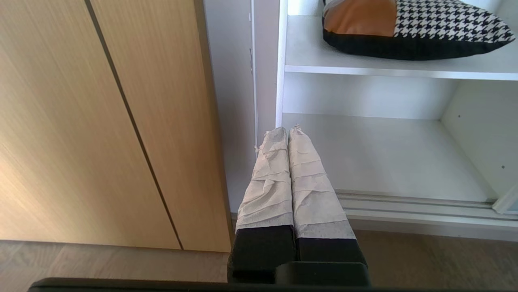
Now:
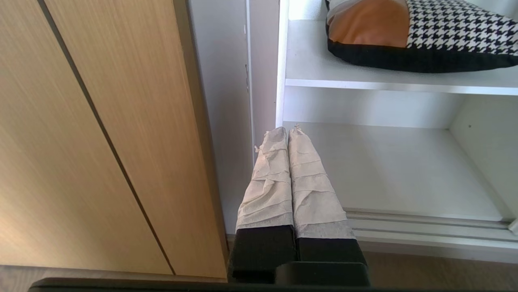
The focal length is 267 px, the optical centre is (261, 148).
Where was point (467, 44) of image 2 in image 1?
[447, 32]
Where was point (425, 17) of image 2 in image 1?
[410, 9]
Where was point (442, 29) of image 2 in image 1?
[425, 20]
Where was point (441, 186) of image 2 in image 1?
[431, 170]
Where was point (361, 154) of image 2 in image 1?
[356, 142]
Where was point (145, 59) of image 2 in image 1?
[167, 38]
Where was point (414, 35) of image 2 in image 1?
[400, 25]
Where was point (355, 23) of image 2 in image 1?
[347, 15]
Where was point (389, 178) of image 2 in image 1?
[383, 163]
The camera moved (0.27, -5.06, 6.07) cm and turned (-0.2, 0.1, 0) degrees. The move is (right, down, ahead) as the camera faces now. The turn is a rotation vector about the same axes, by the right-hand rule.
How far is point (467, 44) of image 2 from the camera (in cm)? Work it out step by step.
In image 1: (447, 32)
Lens distortion: small
With the camera's turn undone = (447, 32) rotated by (0.2, -0.1, 0) degrees = (447, 31)
Shift in x = 447 - 467 = -20 px
Pixels from centre = 447 - 261 = 186 px
Depth = (focal length * move right - pixels from centre * move ahead) / shift = (267 * 0.27 - 186 * 6.07) / (-20) = (72.09 - 1129.02) / (-20) = -1056.93 / (-20) = 52.8 cm
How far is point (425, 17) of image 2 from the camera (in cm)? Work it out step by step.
In image 1: (410, 9)
Lens distortion: small
With the camera's turn undone = (410, 9) rotated by (0.2, -0.1, 0) degrees = (410, 8)
Shift in x = 410 - 425 = -15 px
Pixels from centre = 410 - 261 = 149 px
Depth = (focal length * move right - pixels from centre * move ahead) / shift = (267 * 0.27 - 149 * 6.07) / (-15) = (72.09 - 904.43) / (-15) = -832.34 / (-15) = 55.5 cm
